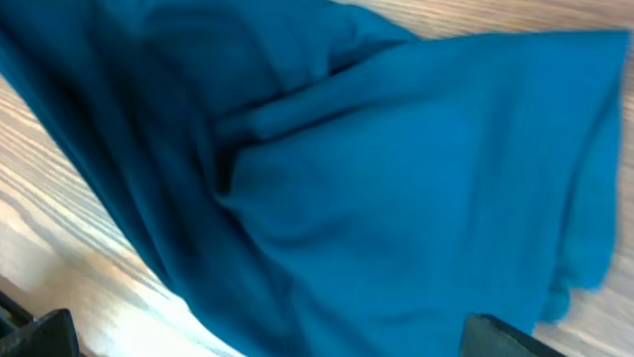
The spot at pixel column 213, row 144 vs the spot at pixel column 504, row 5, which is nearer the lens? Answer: spot at pixel column 504, row 5
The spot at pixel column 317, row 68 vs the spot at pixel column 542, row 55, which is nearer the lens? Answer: spot at pixel column 542, row 55
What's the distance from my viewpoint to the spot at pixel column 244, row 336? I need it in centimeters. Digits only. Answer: 31.6
